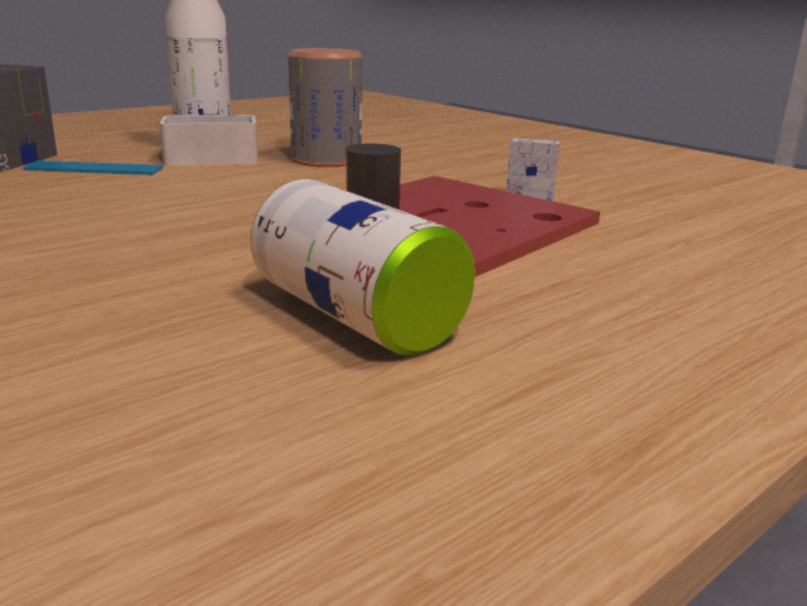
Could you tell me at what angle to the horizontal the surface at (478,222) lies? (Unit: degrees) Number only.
0

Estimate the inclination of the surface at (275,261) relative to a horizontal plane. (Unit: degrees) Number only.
84

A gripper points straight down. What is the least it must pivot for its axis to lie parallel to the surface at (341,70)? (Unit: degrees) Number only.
0

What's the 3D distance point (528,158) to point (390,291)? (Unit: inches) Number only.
13.5

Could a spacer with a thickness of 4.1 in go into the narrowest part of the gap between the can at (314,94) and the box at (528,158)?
Yes.

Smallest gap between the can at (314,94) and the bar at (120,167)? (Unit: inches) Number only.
5.0

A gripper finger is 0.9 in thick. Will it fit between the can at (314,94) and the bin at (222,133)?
Yes.

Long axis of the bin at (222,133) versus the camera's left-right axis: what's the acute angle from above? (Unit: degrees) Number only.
12

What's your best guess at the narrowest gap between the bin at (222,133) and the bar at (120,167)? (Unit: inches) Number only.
0.5

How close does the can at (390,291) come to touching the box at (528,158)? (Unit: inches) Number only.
9.2

